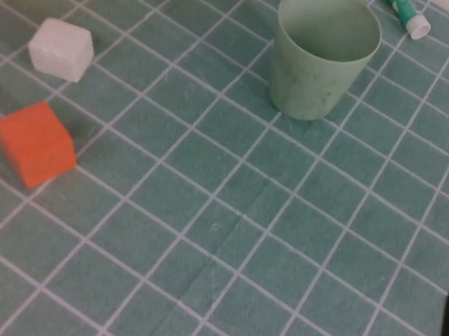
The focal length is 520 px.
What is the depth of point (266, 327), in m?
0.354
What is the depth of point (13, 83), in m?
0.403
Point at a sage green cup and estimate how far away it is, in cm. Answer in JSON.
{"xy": [327, 49], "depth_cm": 44.2}
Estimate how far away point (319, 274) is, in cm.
38.2
